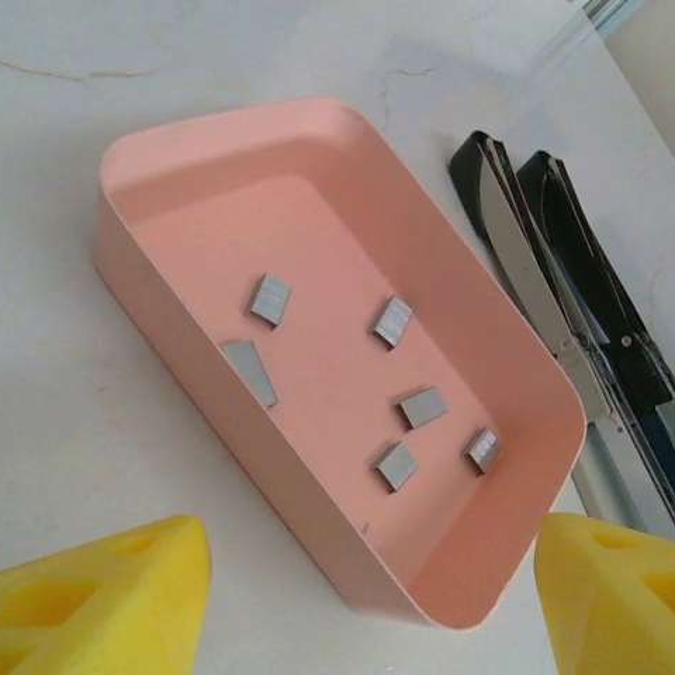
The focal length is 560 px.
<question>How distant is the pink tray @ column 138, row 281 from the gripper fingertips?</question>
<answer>About 11.1 cm.</answer>
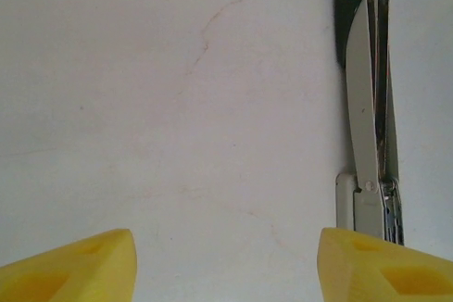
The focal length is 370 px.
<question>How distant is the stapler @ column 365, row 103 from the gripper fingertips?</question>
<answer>About 16.8 cm.</answer>
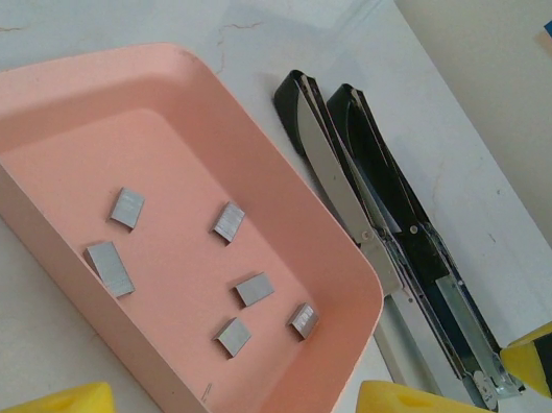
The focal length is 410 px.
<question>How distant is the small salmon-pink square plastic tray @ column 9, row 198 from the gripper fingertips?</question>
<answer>About 11.0 cm.</answer>
